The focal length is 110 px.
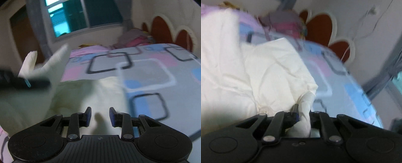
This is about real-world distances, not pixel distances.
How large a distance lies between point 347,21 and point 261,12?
1.390 meters

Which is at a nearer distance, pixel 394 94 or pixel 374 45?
pixel 394 94

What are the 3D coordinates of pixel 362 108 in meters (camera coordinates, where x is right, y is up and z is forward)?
(0.388, -0.172, 0.618)

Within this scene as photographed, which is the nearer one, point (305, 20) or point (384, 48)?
point (384, 48)

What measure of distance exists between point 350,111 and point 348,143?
52.6cm

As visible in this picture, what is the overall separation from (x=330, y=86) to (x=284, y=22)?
3.905 ft

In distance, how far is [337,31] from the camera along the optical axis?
1.327 meters

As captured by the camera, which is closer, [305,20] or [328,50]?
[328,50]

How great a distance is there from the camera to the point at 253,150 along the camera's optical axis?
0.154 feet

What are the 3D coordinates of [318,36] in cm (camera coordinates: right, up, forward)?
(23.9, 63.6, 149.2)

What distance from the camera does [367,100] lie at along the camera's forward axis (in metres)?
0.739

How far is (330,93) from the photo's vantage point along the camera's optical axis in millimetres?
532

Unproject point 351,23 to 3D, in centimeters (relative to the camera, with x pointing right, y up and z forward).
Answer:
(62.7, 73.1, 117.8)

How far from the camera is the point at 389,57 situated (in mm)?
854

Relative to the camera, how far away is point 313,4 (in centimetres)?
169.3

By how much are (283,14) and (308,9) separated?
51.7cm

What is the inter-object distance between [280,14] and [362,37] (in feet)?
3.969

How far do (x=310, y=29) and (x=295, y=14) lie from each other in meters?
0.350

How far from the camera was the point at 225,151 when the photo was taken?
40 millimetres

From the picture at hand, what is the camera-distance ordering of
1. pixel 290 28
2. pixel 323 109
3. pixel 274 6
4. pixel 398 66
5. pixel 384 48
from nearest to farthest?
pixel 323 109 → pixel 398 66 → pixel 384 48 → pixel 290 28 → pixel 274 6

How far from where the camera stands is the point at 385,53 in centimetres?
88.5

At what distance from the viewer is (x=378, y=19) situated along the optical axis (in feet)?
2.956

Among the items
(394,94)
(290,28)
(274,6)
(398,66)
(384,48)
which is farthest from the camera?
(274,6)
